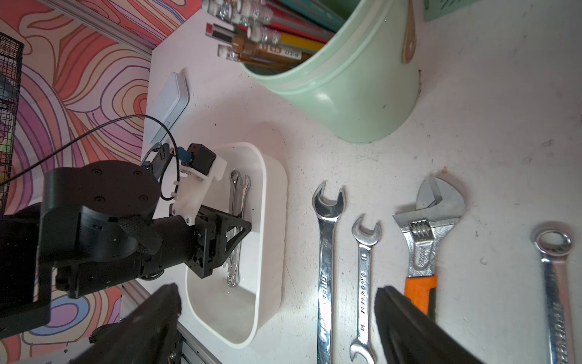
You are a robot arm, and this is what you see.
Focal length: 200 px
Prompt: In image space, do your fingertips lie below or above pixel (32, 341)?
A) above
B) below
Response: A

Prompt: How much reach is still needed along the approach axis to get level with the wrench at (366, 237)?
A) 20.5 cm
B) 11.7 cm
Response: B

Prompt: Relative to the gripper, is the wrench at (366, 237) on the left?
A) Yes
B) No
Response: B

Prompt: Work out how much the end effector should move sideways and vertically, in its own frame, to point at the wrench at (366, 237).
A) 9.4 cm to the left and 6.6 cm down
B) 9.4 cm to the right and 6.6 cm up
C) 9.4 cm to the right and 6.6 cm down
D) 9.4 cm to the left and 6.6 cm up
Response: C

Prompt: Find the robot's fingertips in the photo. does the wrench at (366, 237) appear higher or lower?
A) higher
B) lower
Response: A

